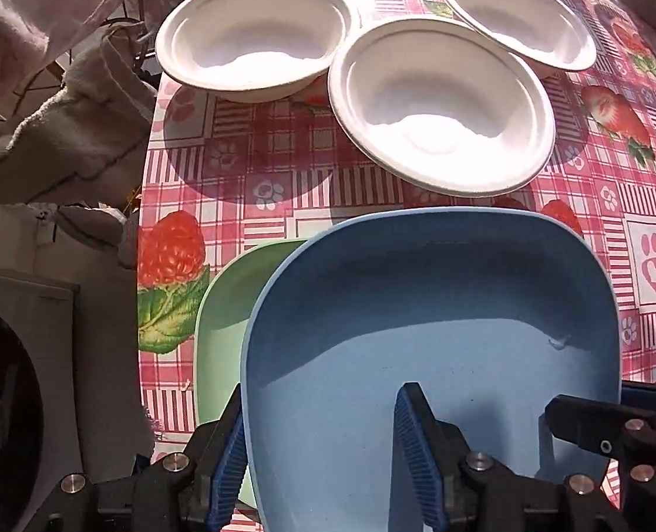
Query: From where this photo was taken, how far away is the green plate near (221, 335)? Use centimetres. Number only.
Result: 18.2
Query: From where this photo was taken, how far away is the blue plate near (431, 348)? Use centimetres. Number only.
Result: 13.1
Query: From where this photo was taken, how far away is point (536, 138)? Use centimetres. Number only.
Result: 17.2
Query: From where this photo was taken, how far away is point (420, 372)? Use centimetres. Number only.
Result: 13.0
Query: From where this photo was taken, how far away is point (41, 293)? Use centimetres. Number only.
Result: 60.5
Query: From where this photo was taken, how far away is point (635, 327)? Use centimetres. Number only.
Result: 18.6
